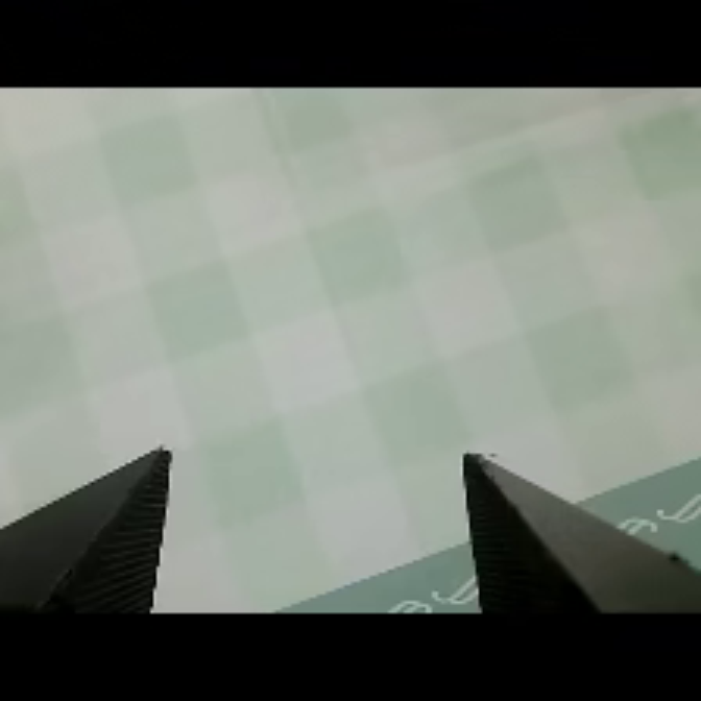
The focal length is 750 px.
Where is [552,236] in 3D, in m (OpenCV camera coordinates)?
(0.105, -0.059, 0.350)

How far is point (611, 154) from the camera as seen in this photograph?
0.358 meters

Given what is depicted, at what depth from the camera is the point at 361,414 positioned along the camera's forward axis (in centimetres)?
33.4

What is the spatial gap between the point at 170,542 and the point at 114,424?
0.058m

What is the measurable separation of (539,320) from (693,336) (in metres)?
0.070

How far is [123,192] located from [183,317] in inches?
2.66

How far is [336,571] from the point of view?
322mm

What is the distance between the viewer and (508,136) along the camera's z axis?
0.359 meters

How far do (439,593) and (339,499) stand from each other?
2.29 inches

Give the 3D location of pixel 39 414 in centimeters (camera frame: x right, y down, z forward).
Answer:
(-12.7, 2.3, 33.3)

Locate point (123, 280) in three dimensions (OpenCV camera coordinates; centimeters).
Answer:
(-9.3, -3.8, 34.4)

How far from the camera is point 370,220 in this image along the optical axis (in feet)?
1.150

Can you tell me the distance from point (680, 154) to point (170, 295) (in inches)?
9.84

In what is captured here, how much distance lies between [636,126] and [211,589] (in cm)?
29.2

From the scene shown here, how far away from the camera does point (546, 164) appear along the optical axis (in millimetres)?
357

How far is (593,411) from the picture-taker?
33.6 centimetres

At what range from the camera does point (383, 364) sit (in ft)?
1.110

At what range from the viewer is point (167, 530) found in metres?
0.324
